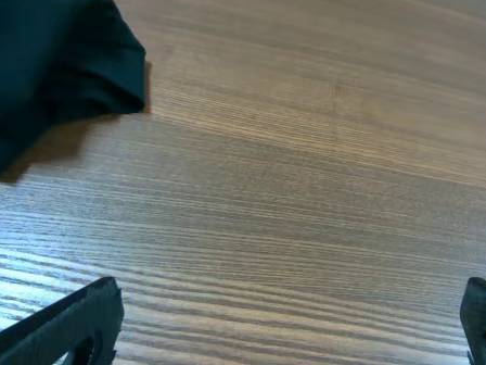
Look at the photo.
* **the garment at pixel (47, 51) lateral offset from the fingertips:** 15.5 centimeters to the left.
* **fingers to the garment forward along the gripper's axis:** 15.7 centimeters.
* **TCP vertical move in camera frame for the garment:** Up.
